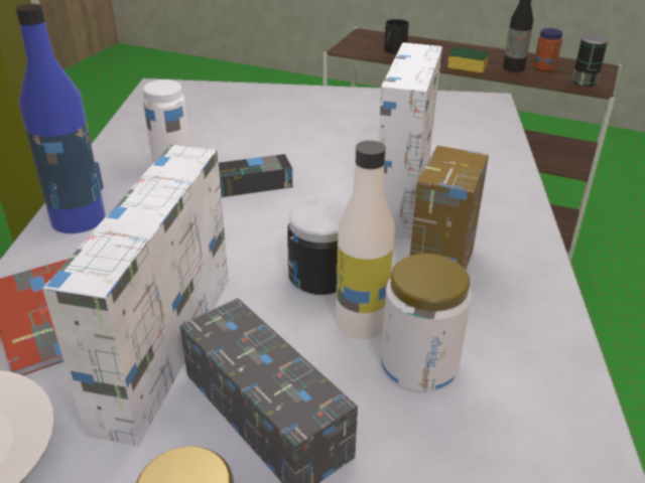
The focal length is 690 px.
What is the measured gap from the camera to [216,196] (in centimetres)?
78.4

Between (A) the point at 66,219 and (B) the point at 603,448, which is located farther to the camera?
(A) the point at 66,219

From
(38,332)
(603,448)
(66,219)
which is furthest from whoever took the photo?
(66,219)

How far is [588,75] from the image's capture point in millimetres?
1792

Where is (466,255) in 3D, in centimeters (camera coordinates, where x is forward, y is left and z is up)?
(84.9, -17.8, -1.7)

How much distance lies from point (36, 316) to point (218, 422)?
0.888ft

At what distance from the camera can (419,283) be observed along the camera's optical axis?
0.673m

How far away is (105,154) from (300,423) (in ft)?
2.367

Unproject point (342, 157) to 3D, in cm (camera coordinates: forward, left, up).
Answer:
(114.8, -3.3, 14.1)

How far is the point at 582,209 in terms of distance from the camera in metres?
1.945

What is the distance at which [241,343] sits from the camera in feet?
2.214

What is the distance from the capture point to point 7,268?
893 millimetres

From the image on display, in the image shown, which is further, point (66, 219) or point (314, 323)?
point (66, 219)

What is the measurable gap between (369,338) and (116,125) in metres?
0.701

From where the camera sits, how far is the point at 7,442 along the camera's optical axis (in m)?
0.661

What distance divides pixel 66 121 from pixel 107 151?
0.292 meters

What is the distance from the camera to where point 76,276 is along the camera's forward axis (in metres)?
0.577

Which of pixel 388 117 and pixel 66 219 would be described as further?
pixel 66 219

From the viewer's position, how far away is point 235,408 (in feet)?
2.151

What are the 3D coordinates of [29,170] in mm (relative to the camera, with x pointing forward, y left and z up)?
(2141, 912, 221)

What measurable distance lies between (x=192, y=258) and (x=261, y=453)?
220 mm

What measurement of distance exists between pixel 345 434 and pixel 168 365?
206 mm

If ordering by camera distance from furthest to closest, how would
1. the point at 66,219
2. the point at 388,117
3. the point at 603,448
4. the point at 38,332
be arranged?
the point at 66,219 → the point at 388,117 → the point at 38,332 → the point at 603,448
